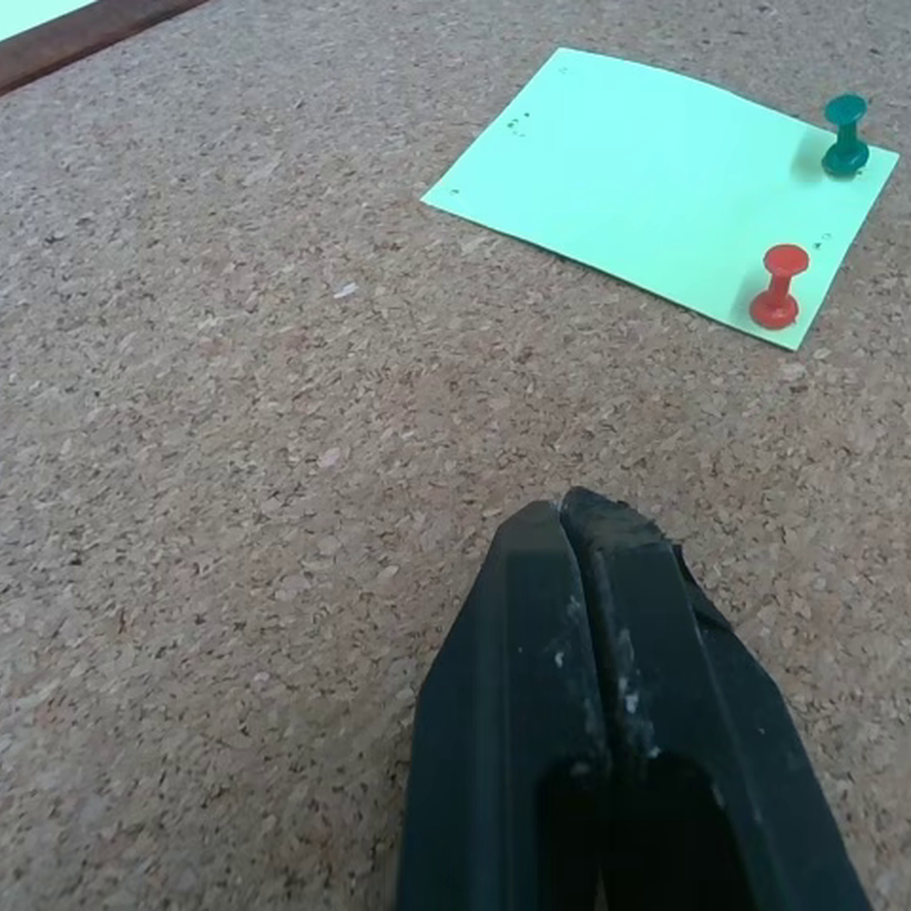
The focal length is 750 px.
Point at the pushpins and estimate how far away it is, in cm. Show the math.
Position in the image: (843, 160)
Edge pixels: (845, 97), (845, 177)
Size in pixels = 177 - 97 = 80 px
Physical size ≈ 1.6 cm
Distance = focal length × physical size / size in pixels = 750 × 1.6 / 80 = 15.0 cm
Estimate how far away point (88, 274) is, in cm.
13.6
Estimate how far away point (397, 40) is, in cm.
18.3
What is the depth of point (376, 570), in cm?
10.3
